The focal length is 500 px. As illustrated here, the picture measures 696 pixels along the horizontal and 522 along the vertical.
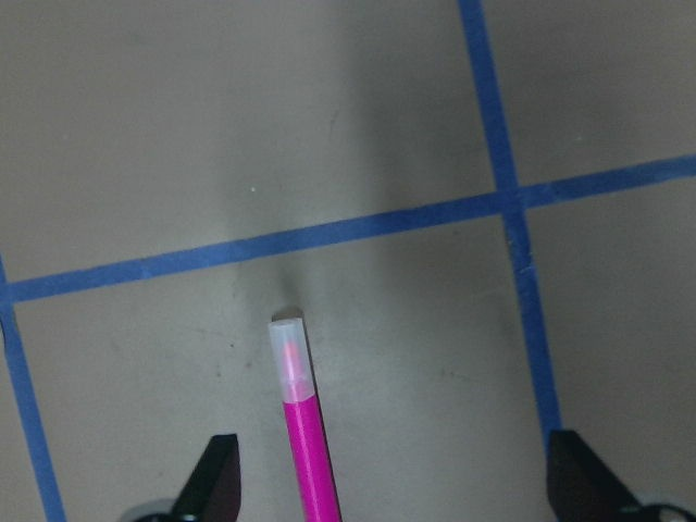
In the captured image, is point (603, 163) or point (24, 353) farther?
point (24, 353)

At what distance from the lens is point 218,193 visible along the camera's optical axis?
23.2cm

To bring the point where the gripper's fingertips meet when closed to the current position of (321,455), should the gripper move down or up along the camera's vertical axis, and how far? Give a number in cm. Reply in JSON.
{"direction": "down", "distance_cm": 3.0}

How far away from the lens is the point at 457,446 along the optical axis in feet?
0.779

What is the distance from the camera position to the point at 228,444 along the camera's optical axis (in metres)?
0.138

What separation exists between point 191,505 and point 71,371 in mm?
167

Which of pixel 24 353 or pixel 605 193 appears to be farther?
pixel 24 353

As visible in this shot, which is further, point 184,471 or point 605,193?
point 184,471

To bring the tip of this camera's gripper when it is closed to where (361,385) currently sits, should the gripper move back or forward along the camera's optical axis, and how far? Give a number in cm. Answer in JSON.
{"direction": "forward", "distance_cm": 7.7}

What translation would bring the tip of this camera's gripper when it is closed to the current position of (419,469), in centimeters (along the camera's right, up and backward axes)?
(2.0, -4.0, -7.9)

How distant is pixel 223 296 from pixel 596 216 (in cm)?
17.4

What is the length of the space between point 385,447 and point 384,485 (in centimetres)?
1.9

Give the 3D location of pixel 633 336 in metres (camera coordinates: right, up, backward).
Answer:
(0.129, -0.033, -0.229)

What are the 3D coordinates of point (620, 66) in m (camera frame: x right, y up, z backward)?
(0.118, 0.086, -0.220)

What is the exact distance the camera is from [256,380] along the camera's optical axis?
0.787 ft

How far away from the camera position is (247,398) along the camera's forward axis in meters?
0.241

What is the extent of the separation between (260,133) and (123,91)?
0.065 meters

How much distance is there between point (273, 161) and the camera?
0.754 feet

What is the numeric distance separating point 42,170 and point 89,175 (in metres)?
0.022

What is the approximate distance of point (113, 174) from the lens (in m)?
0.234

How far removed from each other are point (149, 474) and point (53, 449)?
1.95 inches

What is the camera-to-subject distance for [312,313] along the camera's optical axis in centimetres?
23.5

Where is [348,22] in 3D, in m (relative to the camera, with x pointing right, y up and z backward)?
(-0.001, 0.107, -0.223)

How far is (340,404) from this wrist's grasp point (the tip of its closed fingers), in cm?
8.1

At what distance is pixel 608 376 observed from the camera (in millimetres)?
231
